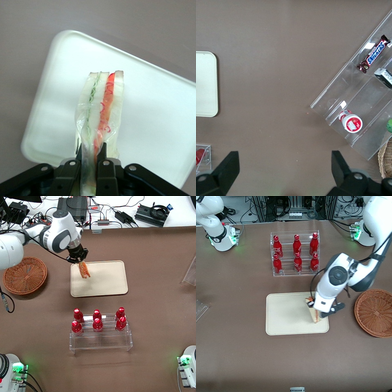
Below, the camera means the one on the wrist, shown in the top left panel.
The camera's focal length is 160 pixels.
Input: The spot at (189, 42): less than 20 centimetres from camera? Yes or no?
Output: No.
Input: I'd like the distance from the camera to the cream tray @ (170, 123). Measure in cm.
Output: 33.8
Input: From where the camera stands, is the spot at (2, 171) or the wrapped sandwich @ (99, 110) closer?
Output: wrapped sandwich @ (99, 110)
